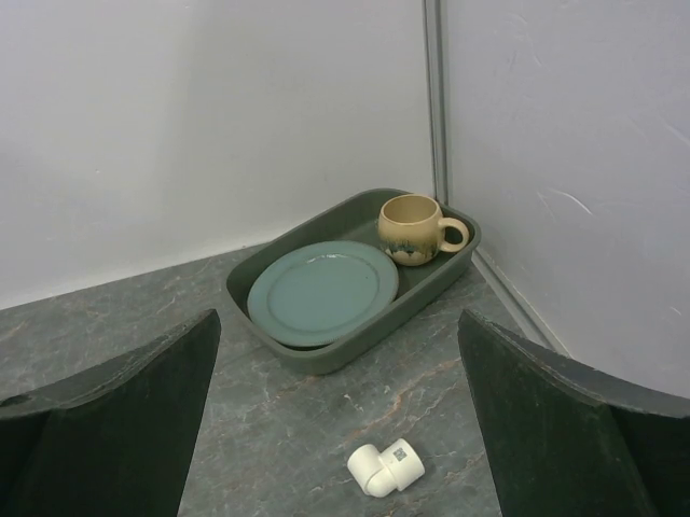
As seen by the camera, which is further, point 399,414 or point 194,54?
point 194,54

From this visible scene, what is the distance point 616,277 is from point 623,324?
4.8cm

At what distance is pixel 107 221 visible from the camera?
0.75 metres

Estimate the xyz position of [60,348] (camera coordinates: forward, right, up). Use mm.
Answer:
(656, -444, -140)

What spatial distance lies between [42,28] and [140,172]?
0.23 m

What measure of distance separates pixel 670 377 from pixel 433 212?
34.9cm

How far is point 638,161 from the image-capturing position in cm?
34.4

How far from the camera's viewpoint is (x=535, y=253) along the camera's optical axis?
54.6 cm

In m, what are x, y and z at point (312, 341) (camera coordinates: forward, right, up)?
(0.526, -0.039, -0.103)

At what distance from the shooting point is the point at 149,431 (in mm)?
95

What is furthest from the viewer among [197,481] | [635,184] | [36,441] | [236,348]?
[236,348]

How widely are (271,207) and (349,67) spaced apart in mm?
282

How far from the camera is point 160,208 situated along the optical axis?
75.0 cm

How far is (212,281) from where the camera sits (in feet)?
2.38

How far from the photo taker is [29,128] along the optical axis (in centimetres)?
64.2

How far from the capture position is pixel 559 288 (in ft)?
1.67

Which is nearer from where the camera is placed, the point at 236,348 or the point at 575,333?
the point at 575,333

